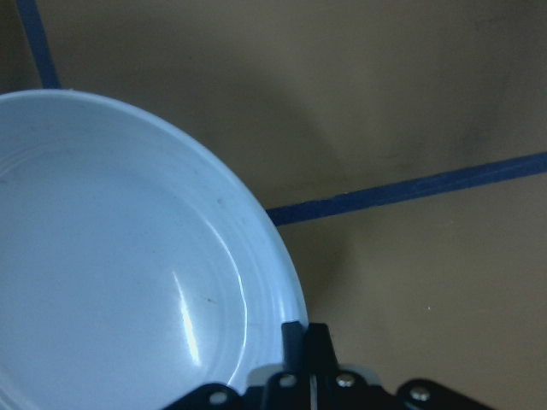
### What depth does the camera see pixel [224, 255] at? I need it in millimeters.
about 202 millimeters

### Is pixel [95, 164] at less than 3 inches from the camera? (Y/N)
N

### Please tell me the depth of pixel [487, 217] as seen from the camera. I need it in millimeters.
about 196 millimeters

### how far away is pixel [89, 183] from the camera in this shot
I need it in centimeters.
about 19.9 centimeters

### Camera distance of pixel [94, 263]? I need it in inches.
about 8.0 inches

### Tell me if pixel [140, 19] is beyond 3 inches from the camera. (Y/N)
Y

